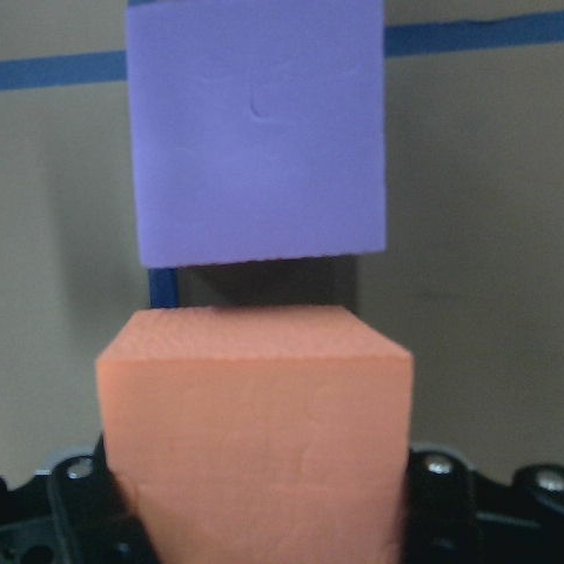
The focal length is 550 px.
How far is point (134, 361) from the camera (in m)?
0.101
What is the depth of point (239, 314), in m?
0.143
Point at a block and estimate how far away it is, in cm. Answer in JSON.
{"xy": [256, 422], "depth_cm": 10.1}
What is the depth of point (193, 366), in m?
0.100
